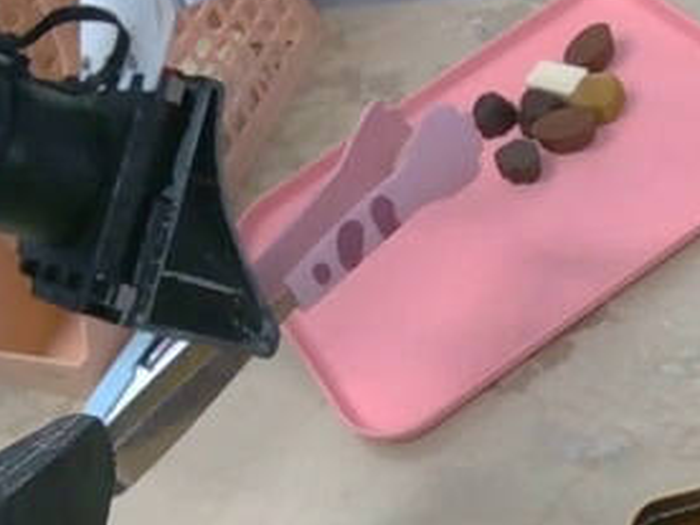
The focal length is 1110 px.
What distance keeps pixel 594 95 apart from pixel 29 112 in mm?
355

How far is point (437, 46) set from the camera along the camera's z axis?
75.5cm

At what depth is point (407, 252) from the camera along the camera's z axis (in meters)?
0.639

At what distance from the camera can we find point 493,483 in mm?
523

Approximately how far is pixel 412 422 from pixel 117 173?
8.80 inches

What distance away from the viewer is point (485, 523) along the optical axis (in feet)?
1.677

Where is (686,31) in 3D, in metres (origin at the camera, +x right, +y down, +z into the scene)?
(0.203, -0.139, 0.657)

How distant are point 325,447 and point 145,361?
15.5 centimetres

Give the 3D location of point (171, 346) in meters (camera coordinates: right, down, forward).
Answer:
(-0.071, 0.034, 0.450)

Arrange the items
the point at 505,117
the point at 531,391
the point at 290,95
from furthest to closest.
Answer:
the point at 290,95 → the point at 505,117 → the point at 531,391

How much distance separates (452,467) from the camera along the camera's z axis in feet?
1.764

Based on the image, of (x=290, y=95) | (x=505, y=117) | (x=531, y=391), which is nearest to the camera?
(x=531, y=391)

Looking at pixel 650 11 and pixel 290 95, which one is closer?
pixel 650 11

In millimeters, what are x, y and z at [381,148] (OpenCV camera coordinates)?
(16, -52, 510)

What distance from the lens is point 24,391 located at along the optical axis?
696 mm

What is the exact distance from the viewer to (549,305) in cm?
57.4

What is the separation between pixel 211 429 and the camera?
0.617m

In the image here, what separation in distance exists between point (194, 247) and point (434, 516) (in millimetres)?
184

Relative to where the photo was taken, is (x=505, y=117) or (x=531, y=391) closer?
(x=531, y=391)

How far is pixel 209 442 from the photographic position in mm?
612

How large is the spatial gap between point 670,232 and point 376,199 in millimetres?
174

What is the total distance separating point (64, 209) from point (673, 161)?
0.344m

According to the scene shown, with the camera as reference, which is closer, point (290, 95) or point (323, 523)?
point (323, 523)
